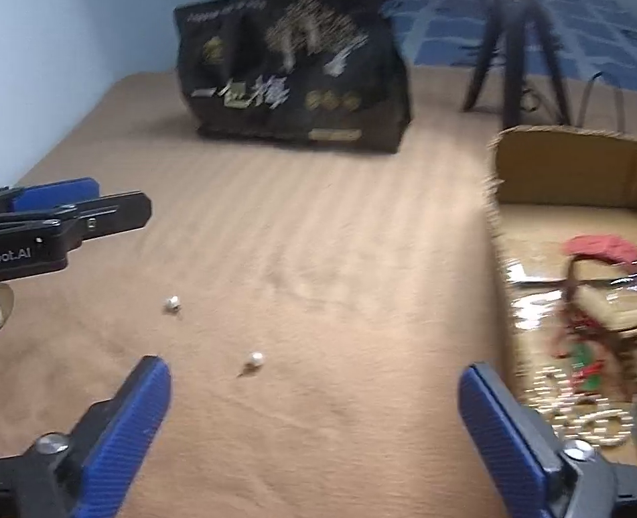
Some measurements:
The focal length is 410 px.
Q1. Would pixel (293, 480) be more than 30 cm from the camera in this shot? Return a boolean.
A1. false

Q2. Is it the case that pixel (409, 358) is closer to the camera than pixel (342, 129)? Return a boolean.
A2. true

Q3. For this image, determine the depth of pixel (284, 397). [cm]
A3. 22.4 cm

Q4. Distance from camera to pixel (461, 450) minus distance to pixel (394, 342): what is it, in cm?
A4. -5.1 cm

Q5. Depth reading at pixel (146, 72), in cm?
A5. 62.1 cm

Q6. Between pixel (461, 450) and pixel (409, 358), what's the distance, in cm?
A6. 6.2 cm

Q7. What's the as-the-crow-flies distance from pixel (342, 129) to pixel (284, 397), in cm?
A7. 24.4 cm

